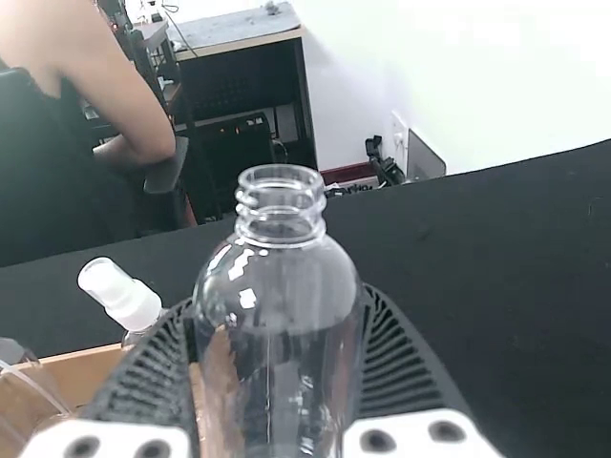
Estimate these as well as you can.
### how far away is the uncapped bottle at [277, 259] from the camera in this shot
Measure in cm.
about 10.9cm

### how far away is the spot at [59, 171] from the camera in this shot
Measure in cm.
about 63.2cm

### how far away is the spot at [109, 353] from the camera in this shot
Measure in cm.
about 28.2cm

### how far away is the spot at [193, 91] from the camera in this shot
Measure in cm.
about 148.9cm

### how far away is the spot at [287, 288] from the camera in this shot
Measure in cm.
about 10.7cm

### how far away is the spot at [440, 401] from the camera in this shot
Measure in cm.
about 8.5cm

